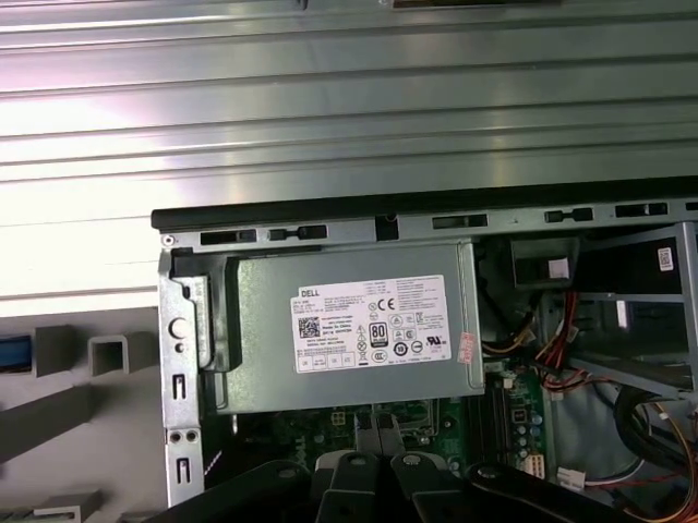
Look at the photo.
(1) Check if pixel column 172, row 500 is closer to camera than pixel column 659, row 426.
(A) Yes
(B) No
Solution: (A)
(2) Give the depth of pixel column 190, row 376 relative to the camera.
(A) 41.6 cm
(B) 19.8 cm
Solution: (B)
(3) What's the distance from my viewpoint to pixel column 448, row 104?
(A) 21.8 cm
(B) 67.6 cm
(C) 38.4 cm
Solution: (C)
(4) From where this photo was taken, how far away is pixel column 629, row 502?
(A) 18.2 cm
(B) 35.8 cm
(C) 9.3 cm
(D) 70.3 cm
Solution: (B)
